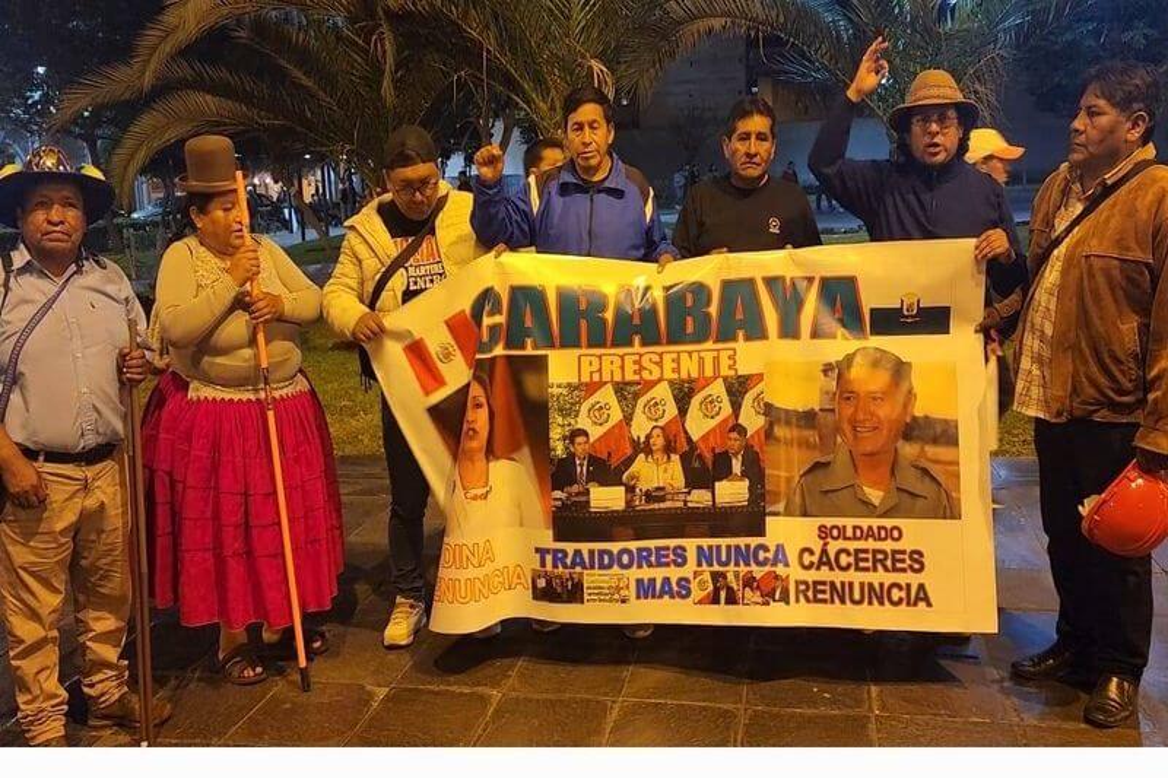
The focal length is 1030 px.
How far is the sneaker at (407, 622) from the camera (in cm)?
401.2
